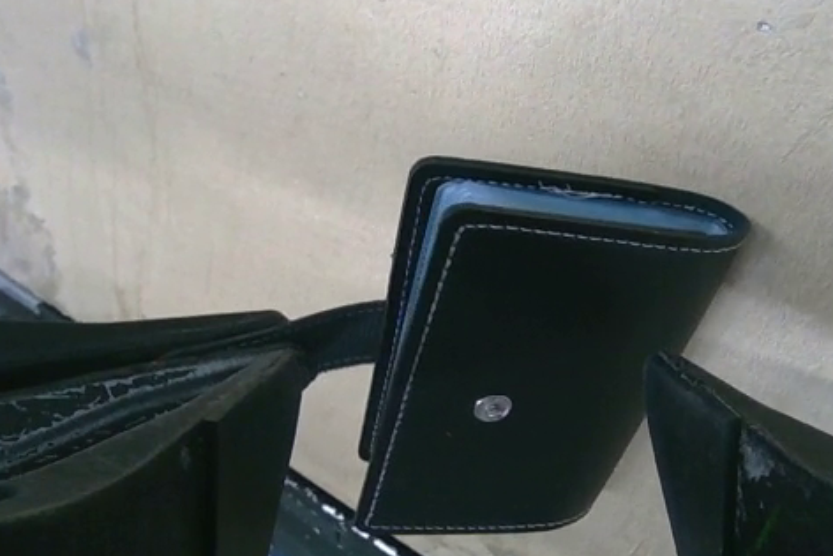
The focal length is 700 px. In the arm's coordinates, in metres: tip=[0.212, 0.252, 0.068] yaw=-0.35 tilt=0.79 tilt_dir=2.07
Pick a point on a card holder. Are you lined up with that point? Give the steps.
Card holder: pixel (537, 286)
Spot straight below the gripper: (472, 364)
Offset right in the picture ≈ 0.011 m
Offset up in the picture ≈ 0.019 m
Picture right, in the arm's axes = (cos(yaw), sin(yaw)) = (cos(-0.35), sin(-0.35)) = (0.939, -0.343)
Picture up, in the arm's axes = (-sin(yaw), cos(yaw)) = (0.343, 0.939)
Move = offset right × picture right + offset up × picture up = 0.011 × (0.939, -0.343) + 0.019 × (0.343, 0.939) = (0.017, 0.014) m
New position = tip + move = (0.212, 0.252) + (0.017, 0.014) = (0.229, 0.266) m
Length of the move = √(0.017² + 0.014²) = 0.022 m
Lined up (within 0.02 m)? 0.022 ≥ 0.02, so no
